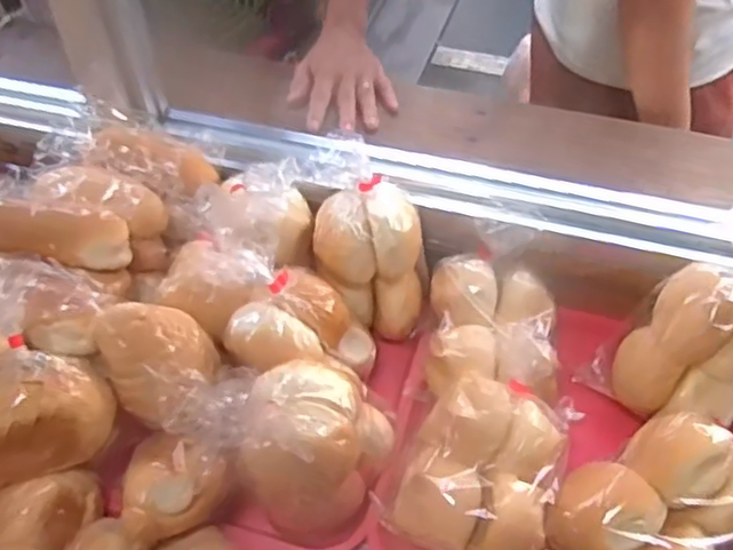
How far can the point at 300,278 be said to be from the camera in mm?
611

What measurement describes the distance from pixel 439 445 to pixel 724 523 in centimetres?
21.3

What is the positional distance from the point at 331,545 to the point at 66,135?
43.9 cm

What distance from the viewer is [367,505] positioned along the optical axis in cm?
60.8

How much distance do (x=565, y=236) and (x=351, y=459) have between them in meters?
0.29

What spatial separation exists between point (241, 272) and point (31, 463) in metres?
0.21

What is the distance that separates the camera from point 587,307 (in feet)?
2.30

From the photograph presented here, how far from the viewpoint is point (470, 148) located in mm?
840

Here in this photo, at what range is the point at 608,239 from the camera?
0.66 meters

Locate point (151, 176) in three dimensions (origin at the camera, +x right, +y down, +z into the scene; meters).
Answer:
(-0.197, -0.090, 0.676)

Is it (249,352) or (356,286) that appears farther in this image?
(356,286)

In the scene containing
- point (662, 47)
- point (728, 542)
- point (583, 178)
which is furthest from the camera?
point (662, 47)

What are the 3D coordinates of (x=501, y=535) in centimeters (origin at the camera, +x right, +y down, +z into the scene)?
(9.8, 19.1, 55.0)

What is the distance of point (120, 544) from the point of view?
0.53 meters

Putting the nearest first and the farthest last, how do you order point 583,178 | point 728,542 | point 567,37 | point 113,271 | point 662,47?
point 728,542, point 113,271, point 583,178, point 662,47, point 567,37

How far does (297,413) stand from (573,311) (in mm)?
309

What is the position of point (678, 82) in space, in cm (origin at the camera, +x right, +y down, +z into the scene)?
(39.2, -24.2, 95.6)

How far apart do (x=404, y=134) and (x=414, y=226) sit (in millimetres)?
218

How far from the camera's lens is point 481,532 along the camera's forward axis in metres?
0.56

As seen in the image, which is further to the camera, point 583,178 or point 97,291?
point 583,178

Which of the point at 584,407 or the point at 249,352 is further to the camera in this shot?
the point at 584,407

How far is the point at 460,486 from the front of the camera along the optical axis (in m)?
0.56

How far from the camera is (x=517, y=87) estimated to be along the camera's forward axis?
153.2cm
